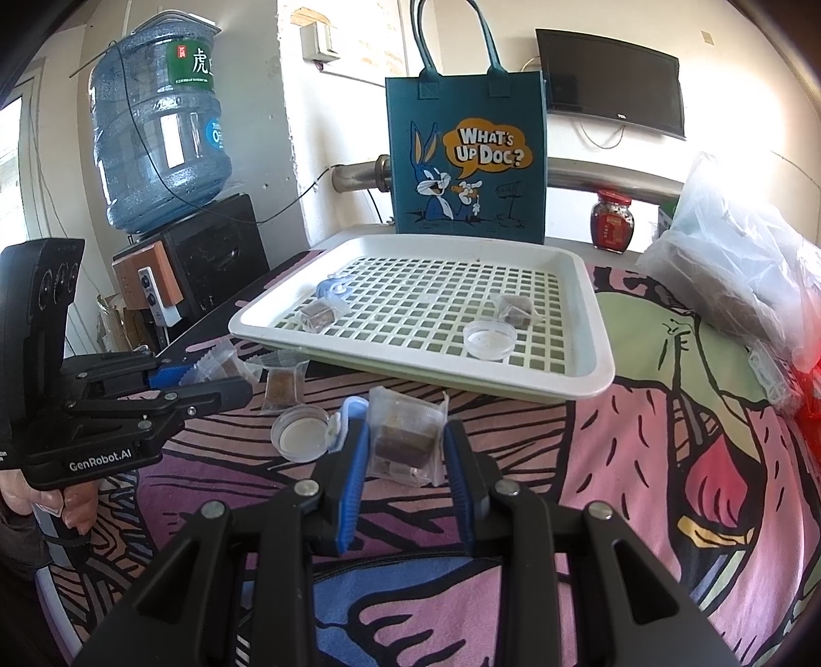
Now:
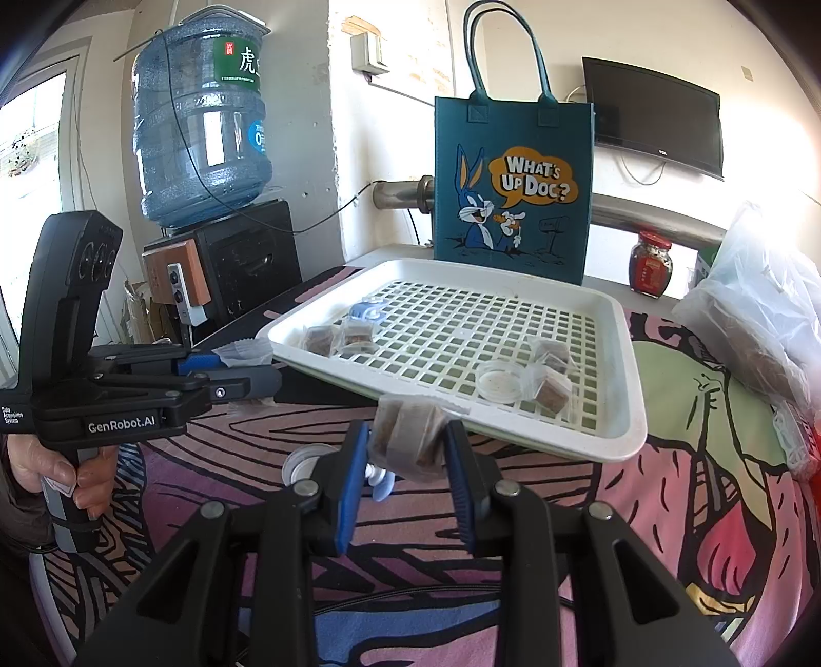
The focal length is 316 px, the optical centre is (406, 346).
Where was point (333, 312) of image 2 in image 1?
[301, 292]
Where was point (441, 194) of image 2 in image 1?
[398, 171]
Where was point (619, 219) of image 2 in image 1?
[576, 180]
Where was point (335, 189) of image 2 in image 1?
[294, 177]
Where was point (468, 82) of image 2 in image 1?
[417, 61]
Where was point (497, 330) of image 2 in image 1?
[461, 292]
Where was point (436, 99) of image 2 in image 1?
[387, 80]
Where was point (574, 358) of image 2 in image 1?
[539, 310]
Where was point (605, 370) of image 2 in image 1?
[570, 319]
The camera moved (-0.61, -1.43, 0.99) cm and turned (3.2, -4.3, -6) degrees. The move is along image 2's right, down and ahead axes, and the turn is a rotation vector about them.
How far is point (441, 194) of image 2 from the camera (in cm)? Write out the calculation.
Match in image 1: (398, 171)
Lens distortion: too large to triangulate
Estimated depth: about 47.4 cm
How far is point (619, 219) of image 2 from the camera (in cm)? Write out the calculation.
Match in image 1: (576, 180)
Lens distortion: too large to triangulate
Estimated depth: about 43.2 cm
